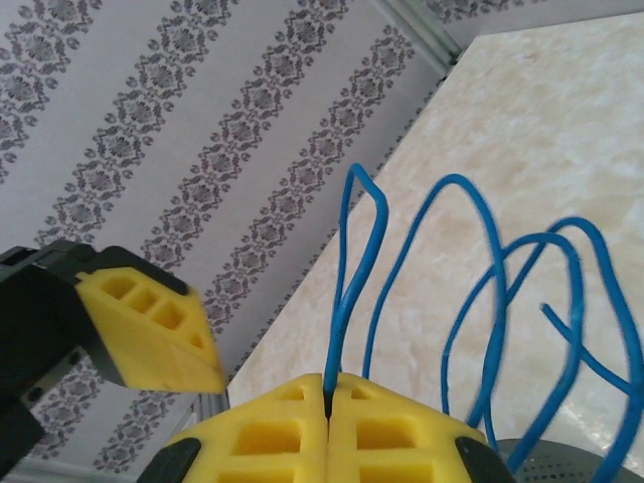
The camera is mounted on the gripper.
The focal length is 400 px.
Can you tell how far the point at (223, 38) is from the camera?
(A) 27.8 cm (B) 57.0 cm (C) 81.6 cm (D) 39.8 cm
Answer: B
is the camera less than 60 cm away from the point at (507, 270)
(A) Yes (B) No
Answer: A
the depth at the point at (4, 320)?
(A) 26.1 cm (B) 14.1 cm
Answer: B
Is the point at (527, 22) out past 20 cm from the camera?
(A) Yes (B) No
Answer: A
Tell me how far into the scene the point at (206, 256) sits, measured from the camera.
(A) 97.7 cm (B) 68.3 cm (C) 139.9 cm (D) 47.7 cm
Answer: B
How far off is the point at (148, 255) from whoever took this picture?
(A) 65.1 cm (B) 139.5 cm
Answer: A
